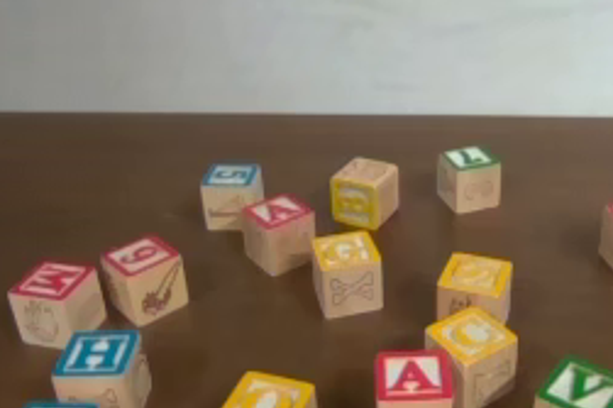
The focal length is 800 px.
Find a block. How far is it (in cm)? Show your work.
Position in the image: (413, 401)
Edge pixels: (378, 405), (454, 401)
Apparent size = √((454 − 378)² + (405 − 401)²) = 76 px
Real size ≈ 2.9 cm
Depth = focal length × real size ÷ apparent size = 800 × 2.9 ÷ 76 = 30.5 cm
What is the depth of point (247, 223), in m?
0.436
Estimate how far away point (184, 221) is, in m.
0.488
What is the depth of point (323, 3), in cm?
58.0
